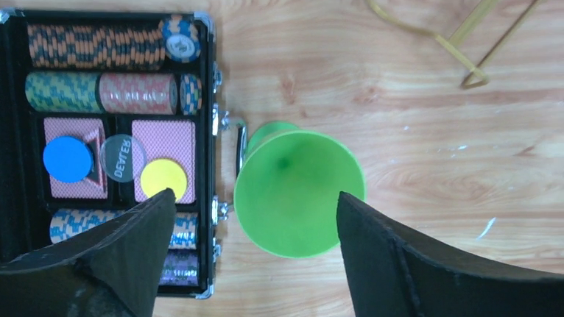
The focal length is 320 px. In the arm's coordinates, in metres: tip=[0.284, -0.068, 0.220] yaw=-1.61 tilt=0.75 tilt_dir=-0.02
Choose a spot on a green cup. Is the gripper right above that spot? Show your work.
Green cup: at (287, 202)
Spot straight below the gripper: (256, 173)
Offset right in the picture ≈ 0.024 m
Offset up in the picture ≈ -0.029 m
Picture right, in the arm's axes = (cos(yaw), sin(yaw)) = (cos(-1.61), sin(-1.61)) = (-0.039, -0.999)
Picture up, in the arm's axes = (-sin(yaw), cos(yaw)) = (0.999, -0.039)
Move = offset right × picture right + offset up × picture up = 0.024 × (-0.039, -0.999) + (-0.029) × (0.999, -0.039) = (-0.030, -0.023) m
New position = tip + move = (0.284, -0.068) + (-0.030, -0.023) = (0.254, -0.091) m
Length of the move = √((-0.030)² + (-0.023)²) = 0.038 m
Lined up (within 0.02 m)? 0.038 ≥ 0.02, so no
